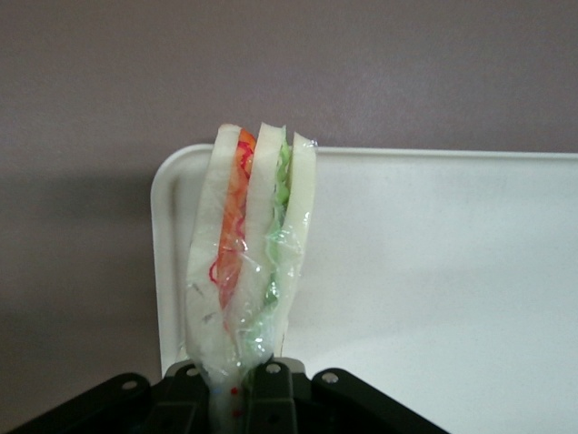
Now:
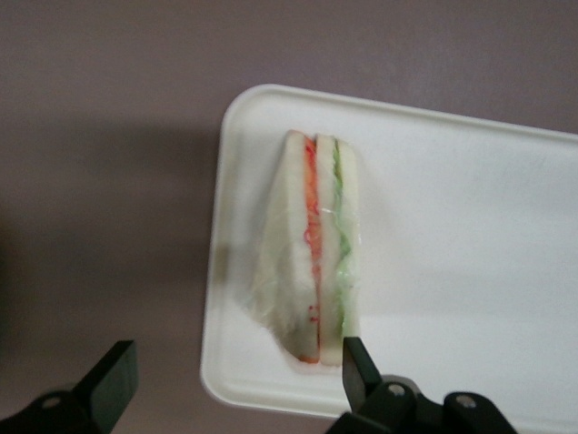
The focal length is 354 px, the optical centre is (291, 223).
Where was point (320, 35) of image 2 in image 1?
[245, 85]
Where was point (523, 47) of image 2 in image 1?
[460, 71]
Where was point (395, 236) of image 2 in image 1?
[363, 285]
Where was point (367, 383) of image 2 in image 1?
on the gripper
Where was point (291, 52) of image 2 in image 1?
[216, 106]
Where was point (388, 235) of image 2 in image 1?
[355, 285]
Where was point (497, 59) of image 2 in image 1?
[436, 86]
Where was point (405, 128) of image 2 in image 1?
[353, 169]
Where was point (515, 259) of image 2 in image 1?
[497, 290]
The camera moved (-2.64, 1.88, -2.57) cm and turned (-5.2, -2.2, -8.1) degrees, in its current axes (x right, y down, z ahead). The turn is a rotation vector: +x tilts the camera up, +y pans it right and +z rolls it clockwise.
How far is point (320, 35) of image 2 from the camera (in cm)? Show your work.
Same point in image 1: (245, 85)
Lens distortion: small
With the camera's turn undone = (245, 85) rotated by (5.2, 2.2, 8.1) degrees = (280, 43)
Shift in x = 280 - 320 = -40 px
Pixels from centre = 280 - 291 = -11 px
Depth = (focal length · move right - pixels from centre · move ahead) / shift = (354 · (-2.64) - (-11) · (-2.57)) / (-40) = (-934.56 - 28.27) / (-40) = -962.83 / (-40) = 24.1 cm
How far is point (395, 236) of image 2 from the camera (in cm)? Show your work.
Same point in image 1: (363, 285)
Lens distortion: small
With the camera's turn undone = (363, 285) rotated by (5.2, 2.2, 8.1) degrees = (369, 263)
Shift in y = 263 - 236 = 27 px
Pixels from centre = 263 - 223 = 40 px
Depth = (focal length · move down - pixels from centre · move ahead) / shift = (354 · 1.88 - 40 · (-2.57)) / 27 = (665.52 - (-102.8)) / 27 = 768.32 / 27 = 28.5 cm
